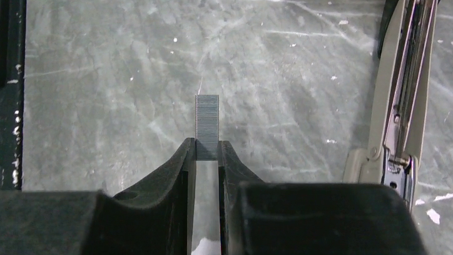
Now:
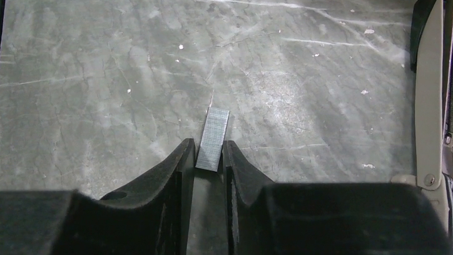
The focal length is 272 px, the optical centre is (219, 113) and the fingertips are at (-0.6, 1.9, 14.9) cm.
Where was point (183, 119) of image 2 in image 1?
[176, 103]
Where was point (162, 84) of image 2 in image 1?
[159, 73]
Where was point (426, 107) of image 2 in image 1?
[382, 91]
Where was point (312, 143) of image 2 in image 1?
[284, 122]
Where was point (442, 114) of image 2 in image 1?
[390, 98]
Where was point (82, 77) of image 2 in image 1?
[93, 67]
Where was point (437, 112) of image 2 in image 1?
[386, 95]
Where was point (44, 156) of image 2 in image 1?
[65, 133]
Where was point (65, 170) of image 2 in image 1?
[82, 144]
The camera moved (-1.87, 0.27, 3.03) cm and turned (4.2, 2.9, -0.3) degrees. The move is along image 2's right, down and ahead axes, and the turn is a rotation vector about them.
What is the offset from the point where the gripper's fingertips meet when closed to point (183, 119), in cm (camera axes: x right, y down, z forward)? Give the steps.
Match in image 1: (176, 103)
Lens distortion: small
With the camera's turn undone = (176, 103) rotated by (-4.2, -2.9, 0.3) degrees = (162, 123)
Disparity in x = 162 - 183 = -21 px
Pixels from centre = 162 - 219 = -57 px
Depth = (focal length * move right - pixels from centre * move ahead) / disparity = (272 * (-1.87) - (-57) * 3.03) / (-21) = (-508.64 - (-172.71)) / (-21) = -335.93 / (-21) = 16.0 cm
Right of the camera = (x - centre x) * depth / focal length = (183 - 219) * 16.0 / 272 = -2.1 cm
Down from the camera = (y - centre y) * depth / focal length = (119 - 113) * 16.0 / 272 = 0.4 cm
From the fingertips = (right, down, depth) - fingertips = (-2.1, 0.4, 16.0) - (-0.6, 1.9, 14.9) = (-1.5, -1.5, 1.1) cm
If I closed now, would that point be between the fingertips? no
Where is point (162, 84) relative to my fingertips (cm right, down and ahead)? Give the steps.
Match in image 1: (159, 73)
Lens distortion: small
With the camera's turn undone = (159, 73) rotated by (-4.2, -2.9, 0.3) degrees = (145, 92)
Disparity in x = 145 - 162 = -17 px
Pixels from centre = 145 - 219 = -74 px
Depth = (focal length * move right - pixels from centre * move ahead) / disparity = (272 * (-1.87) - (-74) * 3.03) / (-17) = (-508.64 - (-224.22)) / (-17) = -284.42 / (-17) = 16.7 cm
Right of the camera = (x - centre x) * depth / focal length = (162 - 219) * 16.7 / 272 = -3.5 cm
Down from the camera = (y - centre y) * depth / focal length = (84 - 113) * 16.7 / 272 = -1.8 cm
From the fingertips = (right, down, depth) - fingertips = (-3.5, -1.8, 16.7) - (-0.6, 1.9, 14.9) = (-2.9, -3.7, 1.8) cm
If I closed now, would that point be between the fingertips? no
